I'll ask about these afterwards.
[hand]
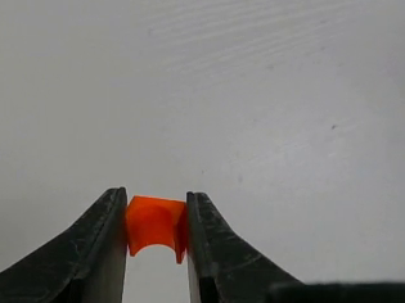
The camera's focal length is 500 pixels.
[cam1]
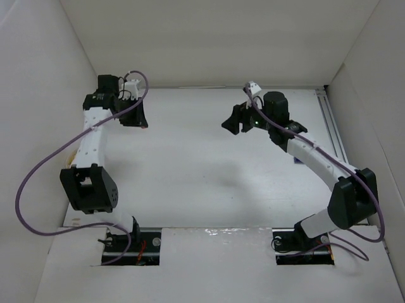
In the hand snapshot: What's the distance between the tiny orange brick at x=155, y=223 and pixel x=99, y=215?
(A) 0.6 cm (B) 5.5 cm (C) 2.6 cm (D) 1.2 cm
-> C
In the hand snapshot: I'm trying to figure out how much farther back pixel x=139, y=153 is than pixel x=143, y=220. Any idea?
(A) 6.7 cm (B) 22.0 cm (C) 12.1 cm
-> B
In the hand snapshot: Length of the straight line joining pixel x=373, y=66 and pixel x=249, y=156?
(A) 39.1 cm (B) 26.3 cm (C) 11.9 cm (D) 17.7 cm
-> C
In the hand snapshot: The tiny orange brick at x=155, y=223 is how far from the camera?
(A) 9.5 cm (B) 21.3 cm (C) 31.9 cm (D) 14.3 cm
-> D
